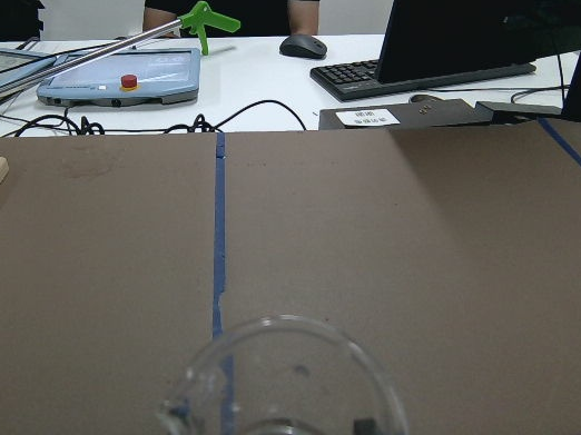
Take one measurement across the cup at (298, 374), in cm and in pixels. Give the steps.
True size ≈ 13.5 cm
Endpoints: (183, 374), (386, 374)
Size in pixels = 386 − 183 = 203 px
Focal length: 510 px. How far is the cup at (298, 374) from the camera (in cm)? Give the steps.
Distance = focal length × true size ÷ size in pixels = 510 × 13.5 ÷ 203 = 33.9 cm
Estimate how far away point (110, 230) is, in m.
0.47
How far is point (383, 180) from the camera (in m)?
0.54
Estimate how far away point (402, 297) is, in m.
0.40
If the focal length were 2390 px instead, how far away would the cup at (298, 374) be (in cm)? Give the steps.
Distance = focal length × true size ÷ size in pixels = 2390 × 13.5 ÷ 203 = 158.9 cm
